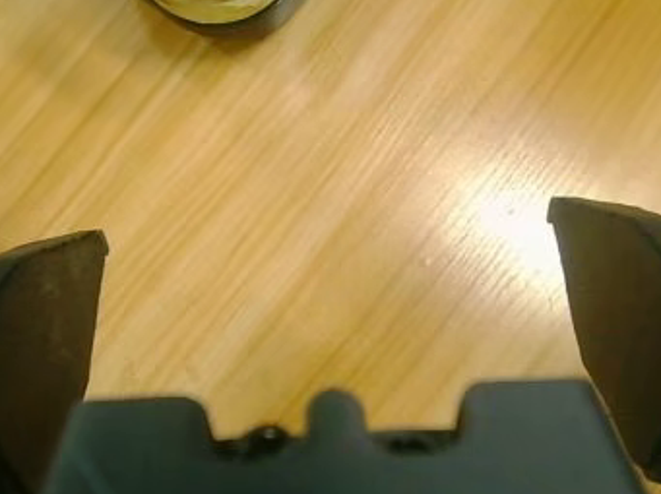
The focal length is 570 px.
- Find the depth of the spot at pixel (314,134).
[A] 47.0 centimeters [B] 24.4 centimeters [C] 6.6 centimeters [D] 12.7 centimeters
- [B]
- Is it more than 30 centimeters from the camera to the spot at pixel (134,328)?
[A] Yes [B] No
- [B]
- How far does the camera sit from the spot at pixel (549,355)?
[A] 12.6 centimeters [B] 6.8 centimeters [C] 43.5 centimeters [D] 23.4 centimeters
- [D]
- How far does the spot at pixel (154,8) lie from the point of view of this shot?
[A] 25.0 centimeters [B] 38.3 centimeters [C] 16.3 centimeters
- [A]
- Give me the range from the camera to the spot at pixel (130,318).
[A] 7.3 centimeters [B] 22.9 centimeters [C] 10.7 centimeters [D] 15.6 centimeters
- [B]
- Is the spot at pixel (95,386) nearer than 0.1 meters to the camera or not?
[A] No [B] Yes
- [A]
